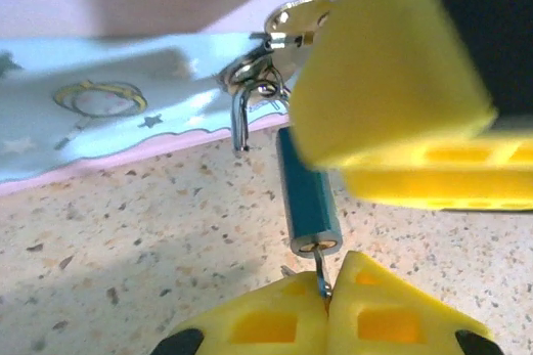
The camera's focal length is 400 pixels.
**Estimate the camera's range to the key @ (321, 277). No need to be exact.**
81mm

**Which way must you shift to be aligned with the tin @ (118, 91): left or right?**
Left

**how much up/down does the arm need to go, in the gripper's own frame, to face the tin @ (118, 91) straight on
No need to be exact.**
Up by 42mm

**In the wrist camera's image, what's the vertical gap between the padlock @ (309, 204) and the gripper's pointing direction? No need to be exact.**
Up by 20mm

